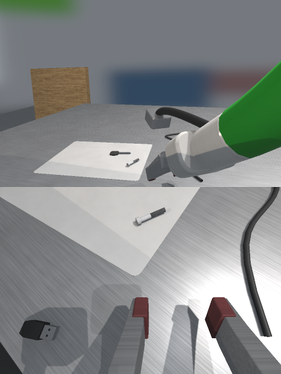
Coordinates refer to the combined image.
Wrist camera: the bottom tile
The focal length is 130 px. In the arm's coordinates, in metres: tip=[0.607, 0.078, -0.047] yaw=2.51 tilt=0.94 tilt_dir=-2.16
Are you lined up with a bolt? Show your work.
Bolt: pixel (149, 216)
Where the gripper would land if lowered vertically: (174, 311)
Error right in the image ~ -0.025 m
Error up in the image ~ 0.114 m
Image right, in the arm's axes = (cos(yaw), sin(yaw)) = (cos(2.51), sin(2.51)) = (-0.807, 0.590)
Image up, in the arm's axes = (-sin(yaw), cos(yaw)) = (-0.590, -0.807)
Move = error right * image right + error up * image up = -0.025 * (-0.807, 0.590) + 0.114 * (-0.590, -0.807) = (-0.047, -0.107) m
Target = tip + move = (0.607, 0.078) + (-0.047, -0.107) = (0.560, -0.029) m
Length of the move = sqrt((-0.047)**2 + (-0.107)**2) = 0.117 m
Lined up (within 0.02 m)? 0.117 >= 0.02, so no
